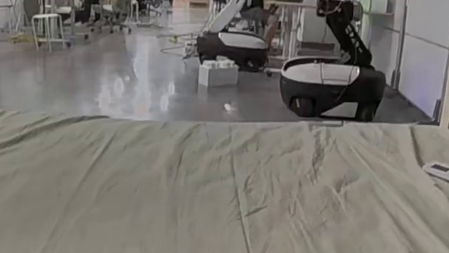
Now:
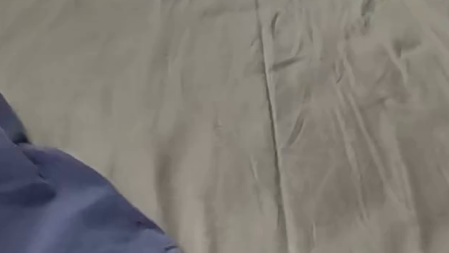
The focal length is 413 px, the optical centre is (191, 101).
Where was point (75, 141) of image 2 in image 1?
out of view
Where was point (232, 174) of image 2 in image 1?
out of view
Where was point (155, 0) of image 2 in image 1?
[162, 178]
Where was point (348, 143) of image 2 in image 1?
out of view
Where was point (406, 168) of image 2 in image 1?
out of view
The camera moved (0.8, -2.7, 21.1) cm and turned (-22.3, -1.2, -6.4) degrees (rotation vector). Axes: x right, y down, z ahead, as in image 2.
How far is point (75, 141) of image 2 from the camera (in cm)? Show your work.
Same point in image 1: out of view, so can't triangulate
Estimated depth ≈ 28.4 cm
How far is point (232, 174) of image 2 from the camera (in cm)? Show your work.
Same point in image 1: out of view, so can't triangulate
Estimated depth ≈ 28.0 cm
